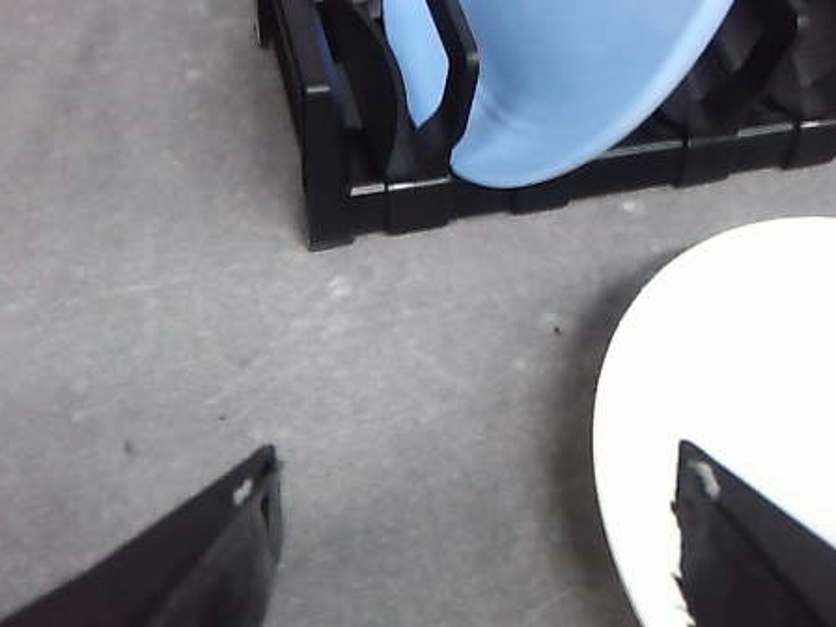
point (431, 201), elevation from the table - 1.6 cm
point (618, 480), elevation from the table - 1.6 cm
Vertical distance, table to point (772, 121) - 2.5 cm
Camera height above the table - 26.1 cm
